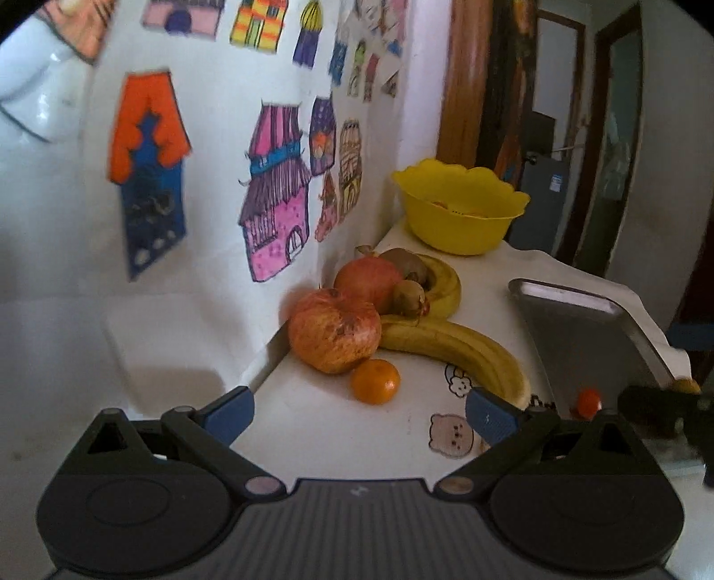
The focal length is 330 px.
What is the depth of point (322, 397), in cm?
22.5
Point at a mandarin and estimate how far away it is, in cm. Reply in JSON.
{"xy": [374, 382], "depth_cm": 22.0}
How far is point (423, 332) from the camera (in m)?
0.27
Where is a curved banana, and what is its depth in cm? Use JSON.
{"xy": [441, 281], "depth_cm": 35.3}
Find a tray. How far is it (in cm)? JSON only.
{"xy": [579, 326], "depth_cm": 34.6}
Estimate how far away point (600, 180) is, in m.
1.79
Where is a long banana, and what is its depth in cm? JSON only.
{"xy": [454, 353], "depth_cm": 25.6}
